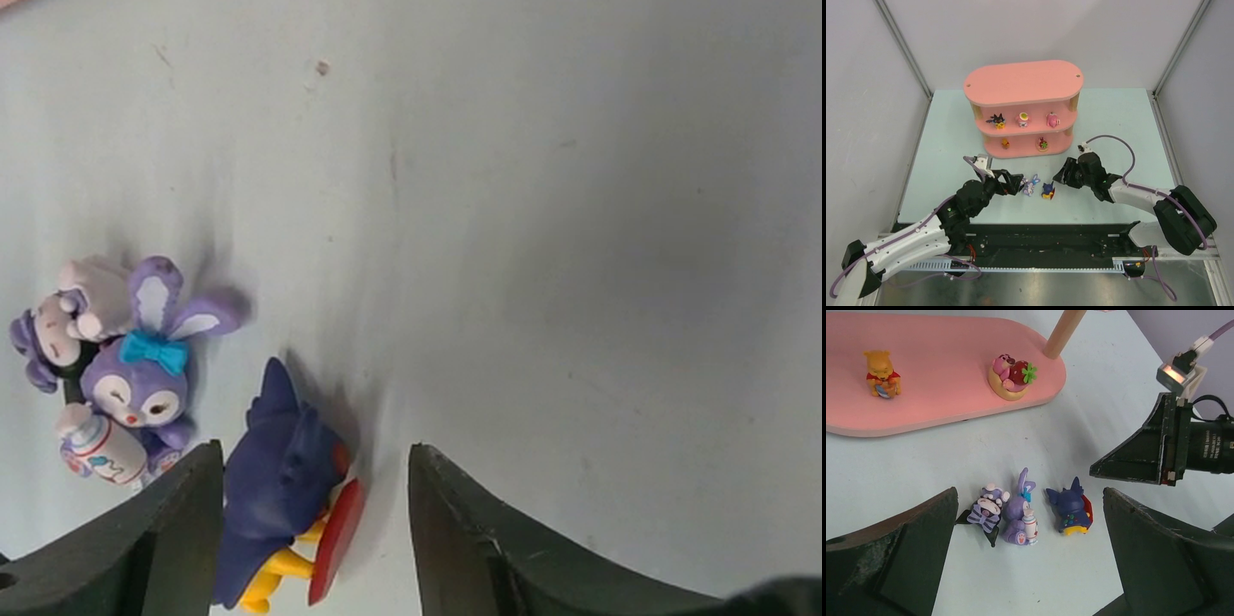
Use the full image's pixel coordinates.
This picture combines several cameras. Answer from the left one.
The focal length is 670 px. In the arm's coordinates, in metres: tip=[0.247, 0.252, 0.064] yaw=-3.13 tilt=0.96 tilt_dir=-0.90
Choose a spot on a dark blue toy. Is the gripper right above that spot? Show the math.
Dark blue toy: at (280, 501)
Going straight down, the gripper lands at: (429, 421)
Offset right in the image ≈ -0.025 m
Offset up in the image ≈ -0.020 m
Image right, in the arm's axes = (cos(yaw), sin(yaw)) = (cos(-3.13), sin(-3.13)) = (-1.000, -0.012)
Image up, in the arm's axes = (-sin(yaw), cos(yaw)) = (0.012, -1.000)
Move = offset right · image right + offset up · image up = -0.025 · (-1.000, -0.012) + (-0.020) · (0.012, -1.000) = (0.025, 0.020) m
Goal = tip + move = (0.247, 0.252) + (0.025, 0.020) = (0.272, 0.272) m
Distance to move = √(0.025² + 0.020²) = 0.032 m
Lined up (within 0.02 m)? 0.032 ≥ 0.02, so no
